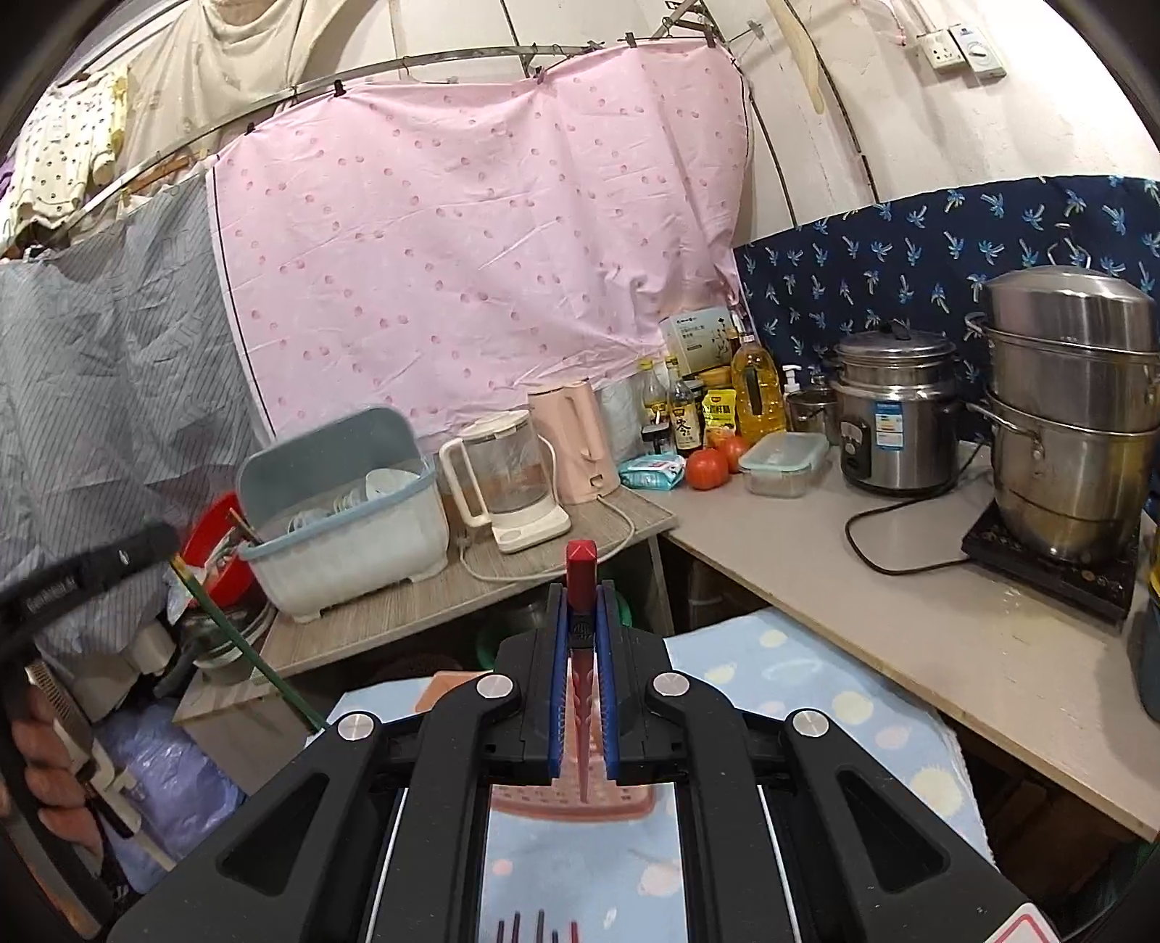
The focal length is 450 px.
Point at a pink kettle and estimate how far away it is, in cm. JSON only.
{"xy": [565, 414], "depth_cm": 86.8}
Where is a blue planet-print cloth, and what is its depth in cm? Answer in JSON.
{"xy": [743, 650], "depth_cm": 51.4}
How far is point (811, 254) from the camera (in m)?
0.882
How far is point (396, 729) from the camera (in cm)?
6.8
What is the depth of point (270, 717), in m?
0.639
